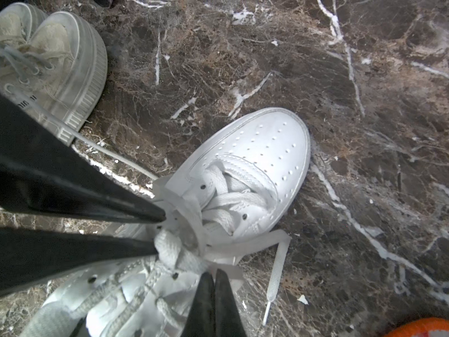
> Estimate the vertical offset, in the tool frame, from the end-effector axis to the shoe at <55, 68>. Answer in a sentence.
The up/down offset of the shoe at <55, 68> from the tool axis, in the tool frame, is 9.2cm up.
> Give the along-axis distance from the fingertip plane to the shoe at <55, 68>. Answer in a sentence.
The forward offset of the shoe at <55, 68> from the gripper's fingertips along the approach axis is 18.5cm.
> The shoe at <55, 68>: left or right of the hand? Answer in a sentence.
To bring the tool in line with the shoe at <55, 68>, nudge it left.
